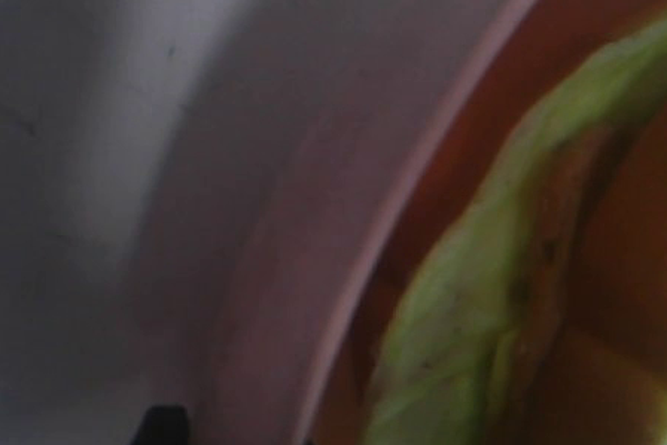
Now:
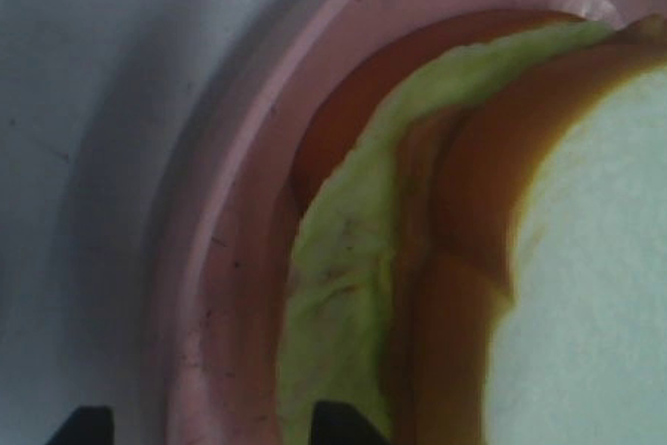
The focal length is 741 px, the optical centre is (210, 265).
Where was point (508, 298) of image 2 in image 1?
moved
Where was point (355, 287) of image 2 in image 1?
moved
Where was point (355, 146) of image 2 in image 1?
moved
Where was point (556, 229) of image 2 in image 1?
hidden
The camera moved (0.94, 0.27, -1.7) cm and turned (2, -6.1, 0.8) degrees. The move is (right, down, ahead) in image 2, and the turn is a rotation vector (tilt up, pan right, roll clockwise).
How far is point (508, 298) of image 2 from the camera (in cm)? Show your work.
In image 1: it moved, so can't triangulate
Depth by eye: about 14.8 cm
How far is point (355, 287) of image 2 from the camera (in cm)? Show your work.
In image 1: it moved, so can't triangulate
Depth by eye: about 16.0 cm
